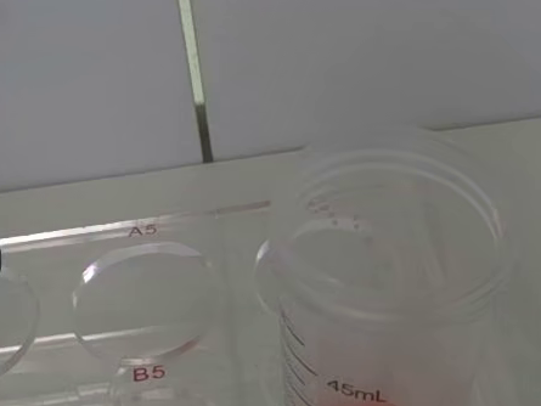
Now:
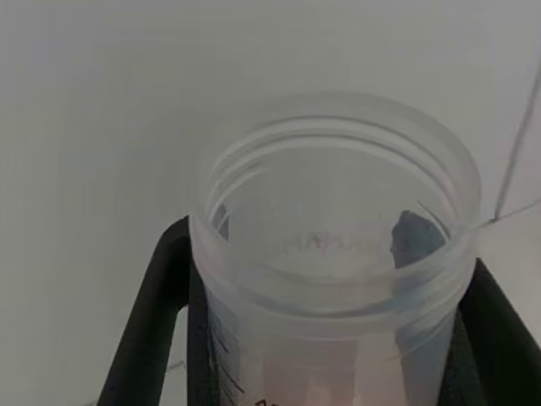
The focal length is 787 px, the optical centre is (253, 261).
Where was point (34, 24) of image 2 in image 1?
out of view
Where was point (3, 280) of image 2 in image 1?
out of view
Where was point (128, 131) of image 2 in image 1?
out of view
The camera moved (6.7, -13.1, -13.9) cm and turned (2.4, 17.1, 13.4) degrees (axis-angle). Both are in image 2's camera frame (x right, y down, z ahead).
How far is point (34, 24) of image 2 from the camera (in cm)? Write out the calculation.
Same point in image 1: out of view, so can't triangulate
Estimated depth ~ 27.9 cm
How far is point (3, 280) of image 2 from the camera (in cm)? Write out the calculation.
Same point in image 1: out of view, so can't triangulate
Estimated depth ~ 35.0 cm
